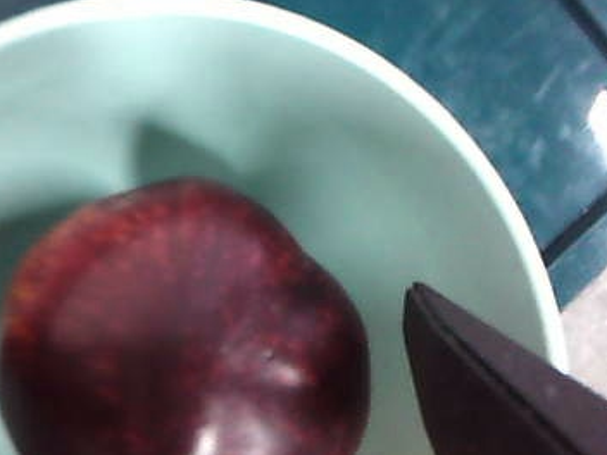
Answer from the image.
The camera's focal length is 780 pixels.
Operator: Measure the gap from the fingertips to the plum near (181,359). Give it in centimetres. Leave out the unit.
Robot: 2.0
